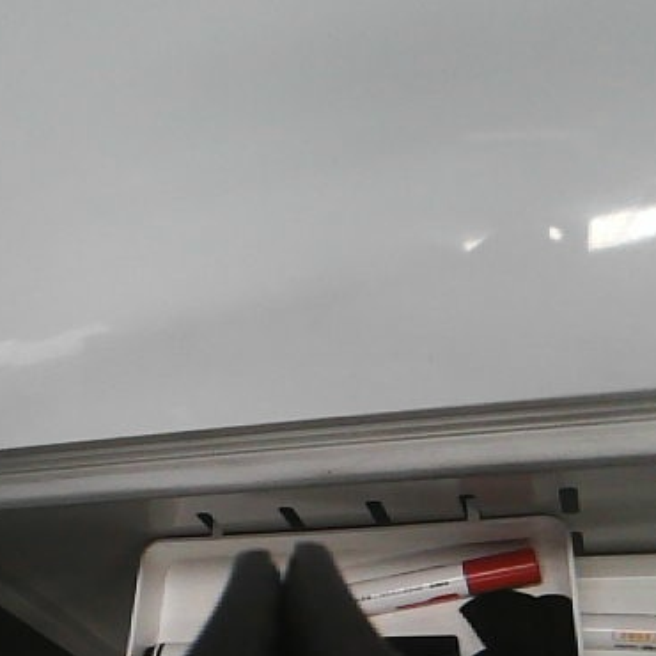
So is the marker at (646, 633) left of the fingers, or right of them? right
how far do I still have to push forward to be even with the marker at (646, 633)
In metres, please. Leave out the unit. 0.197
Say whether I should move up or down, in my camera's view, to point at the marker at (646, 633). down
